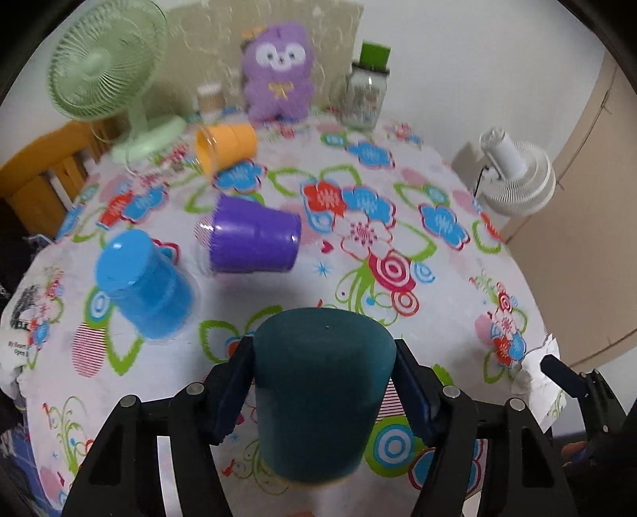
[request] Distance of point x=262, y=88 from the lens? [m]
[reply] Point x=262, y=88 is at a depth of 0.341 meters.
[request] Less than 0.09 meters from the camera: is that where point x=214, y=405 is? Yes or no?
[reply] Yes.
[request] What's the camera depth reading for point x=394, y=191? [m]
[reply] The range from the camera to point x=394, y=191 is 0.324 meters.
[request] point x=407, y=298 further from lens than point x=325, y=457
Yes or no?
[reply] Yes.
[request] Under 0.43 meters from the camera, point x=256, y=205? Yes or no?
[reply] Yes.
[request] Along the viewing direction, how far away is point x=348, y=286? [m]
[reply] The distance between the lens and point x=348, y=286 is 0.234 meters.
